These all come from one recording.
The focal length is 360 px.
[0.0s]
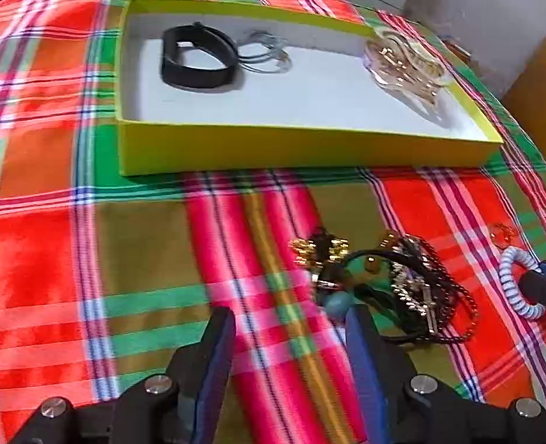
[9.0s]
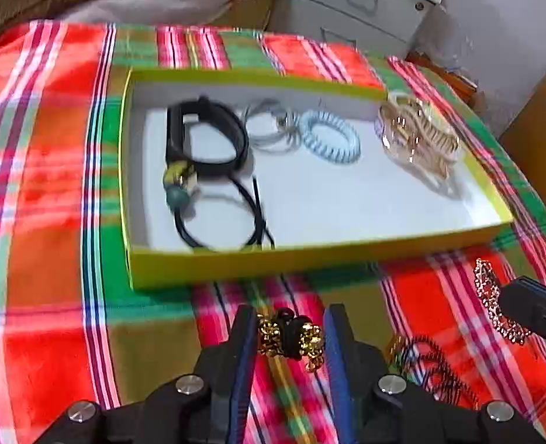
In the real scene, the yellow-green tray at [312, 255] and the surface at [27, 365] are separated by 146mm, point to point.
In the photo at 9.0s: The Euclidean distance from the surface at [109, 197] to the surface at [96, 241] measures 31mm.
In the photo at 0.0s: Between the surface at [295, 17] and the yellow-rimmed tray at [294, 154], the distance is 158mm.
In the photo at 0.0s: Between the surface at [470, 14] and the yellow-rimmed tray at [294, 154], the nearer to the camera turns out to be the yellow-rimmed tray at [294, 154].
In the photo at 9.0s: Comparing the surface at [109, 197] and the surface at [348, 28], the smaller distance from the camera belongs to the surface at [109, 197].
